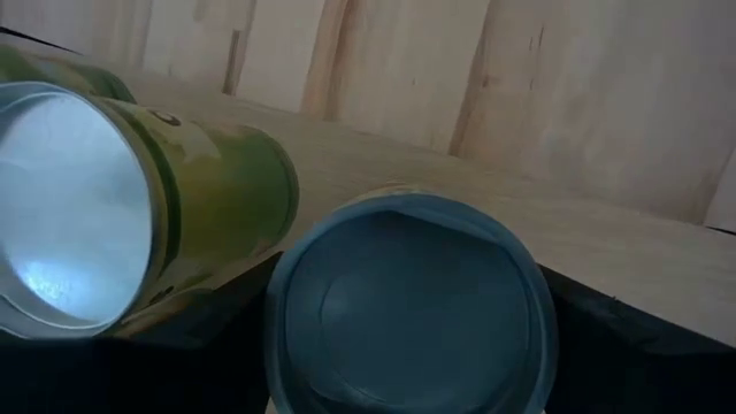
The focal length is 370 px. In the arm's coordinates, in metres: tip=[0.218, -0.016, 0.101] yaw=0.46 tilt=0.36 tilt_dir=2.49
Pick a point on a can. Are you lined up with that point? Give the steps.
Can: at (408, 304)
Where the gripper would land: (404, 275)
Offset right in the image: about 0.003 m
Offset up in the image: about -0.003 m
Image right, in the arm's axes = (cos(yaw), sin(yaw)) = (cos(0.46), sin(0.46)) = (0.896, 0.444)
Image up, in the arm's axes = (-sin(yaw), cos(yaw)) = (-0.444, 0.896)
Move = offset right * image right + offset up * image up = 0.003 * (0.896, 0.444) + (-0.003) * (-0.444, 0.896) = (0.004, -0.001) m
Goal = tip + move = (0.218, -0.016) + (0.004, -0.001) = (0.222, -0.017) m
Length of the move = sqrt(0.004^2 + (-0.001)^2) = 0.004 m
Lined up (within 0.02 m)? 0.004 < 0.02, so yes
